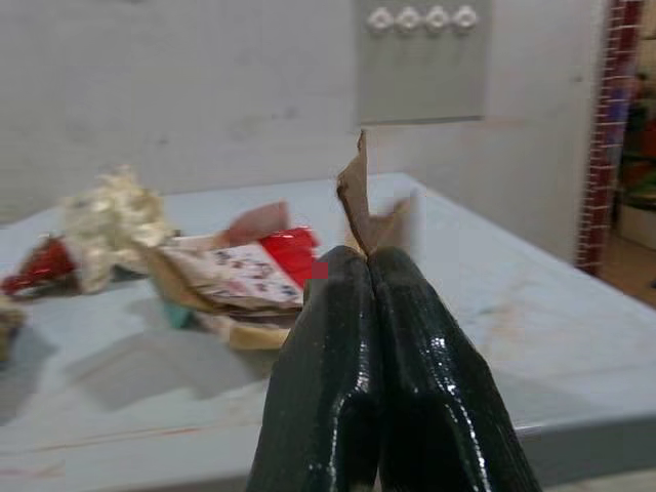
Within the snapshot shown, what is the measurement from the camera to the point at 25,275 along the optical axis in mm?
391

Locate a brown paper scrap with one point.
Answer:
(359, 200)

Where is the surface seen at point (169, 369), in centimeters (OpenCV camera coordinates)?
(-10.7, 8.6, 27.7)

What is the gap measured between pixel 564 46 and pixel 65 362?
108.7 cm

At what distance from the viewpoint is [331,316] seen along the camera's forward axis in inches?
2.67

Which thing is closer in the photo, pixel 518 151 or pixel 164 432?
pixel 164 432

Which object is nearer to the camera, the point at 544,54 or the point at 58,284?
the point at 58,284

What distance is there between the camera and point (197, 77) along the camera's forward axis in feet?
2.854

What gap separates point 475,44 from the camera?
0.895 metres

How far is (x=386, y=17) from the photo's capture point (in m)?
0.868

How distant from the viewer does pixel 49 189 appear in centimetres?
89.1

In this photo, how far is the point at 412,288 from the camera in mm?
75

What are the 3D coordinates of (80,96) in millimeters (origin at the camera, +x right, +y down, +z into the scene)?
(-519, -304, 860)

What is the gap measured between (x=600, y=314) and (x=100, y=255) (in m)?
0.443

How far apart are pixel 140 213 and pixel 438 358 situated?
18.20 inches

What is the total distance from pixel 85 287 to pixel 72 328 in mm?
71

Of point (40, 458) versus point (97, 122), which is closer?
point (40, 458)

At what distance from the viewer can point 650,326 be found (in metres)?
0.286
